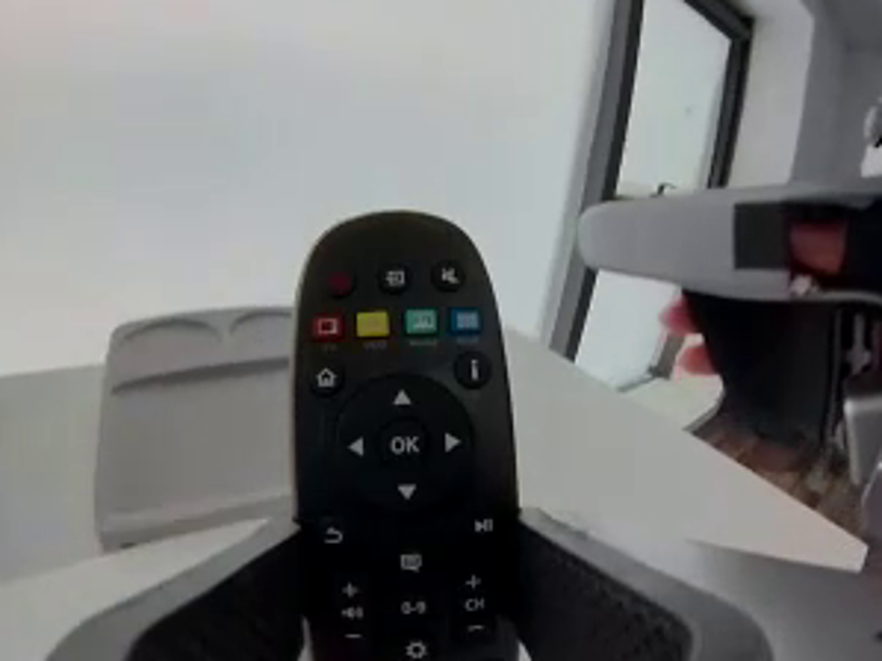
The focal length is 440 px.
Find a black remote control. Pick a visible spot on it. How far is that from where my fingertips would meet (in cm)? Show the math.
Where the fingertips would meet: at (431, 508), depth ≈ 11.0 cm
Black remote control: at (402, 382), depth ≈ 9.2 cm
Forward = object depth - fingertip depth = 9.2 - 11.0 = -1.8 cm
Right of the fingertips ≈ -0.8 cm
Down from the fingertips ≈ -3.7 cm
Distance = sqrt(forward^2 + right^2 + down^2) = sqrt((-1.8)^2 + (-0.8)^2 + (-3.7)^2) = 4.2 cm
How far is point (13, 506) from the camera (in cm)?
25.5
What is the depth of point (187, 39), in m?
0.64
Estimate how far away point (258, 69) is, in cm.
72.0
